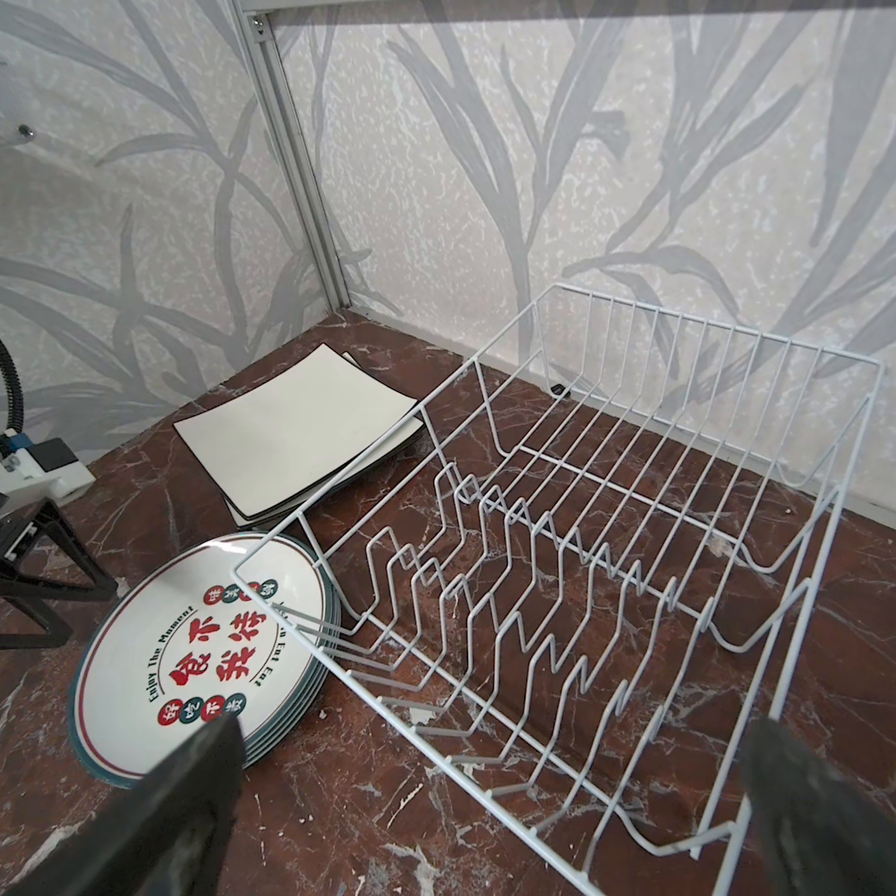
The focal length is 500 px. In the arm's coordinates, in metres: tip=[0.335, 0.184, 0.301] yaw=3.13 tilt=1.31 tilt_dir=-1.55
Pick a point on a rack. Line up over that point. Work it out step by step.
Rack: pixel (580, 576)
Spot straight below the gripper: below the image
Gap right in the image ≈ 0.059 m
Gap up in the image ≈ 0.228 m
Image right, in the arm's axes = (cos(yaw), sin(yaw)) = (cos(3.13), sin(3.13)) = (-1.000, 0.012)
Image up, in the arm's axes = (-sin(yaw), cos(yaw)) = (-0.012, -1.000)
Move = gap right × image right + gap up × image up = 0.059 × (-1.000, 0.012) + 0.228 × (-0.012, -1.000) = (-0.062, -0.227) m
New position = tip + move = (0.335, 0.184) + (-0.062, -0.227) = (0.273, -0.043) m
Length of the move = √((-0.062)² + (-0.227)²) = 0.235 m
Lined up before moving (within 0.02 m)? 0.235 ≥ 0.02, so no
